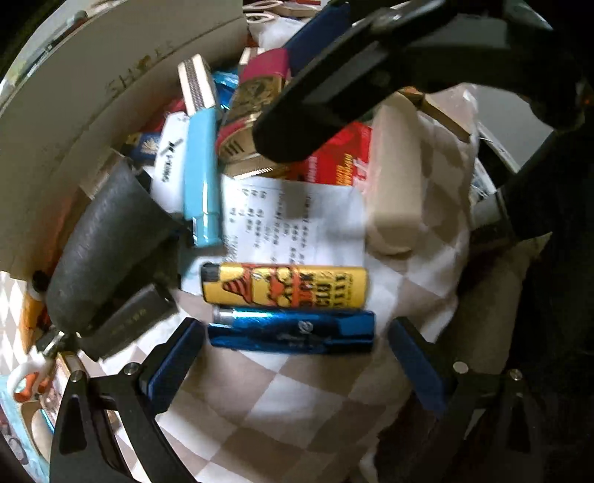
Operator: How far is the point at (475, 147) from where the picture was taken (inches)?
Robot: 6.7
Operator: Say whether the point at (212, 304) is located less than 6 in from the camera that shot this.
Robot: yes
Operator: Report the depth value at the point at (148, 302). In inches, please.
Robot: 3.8
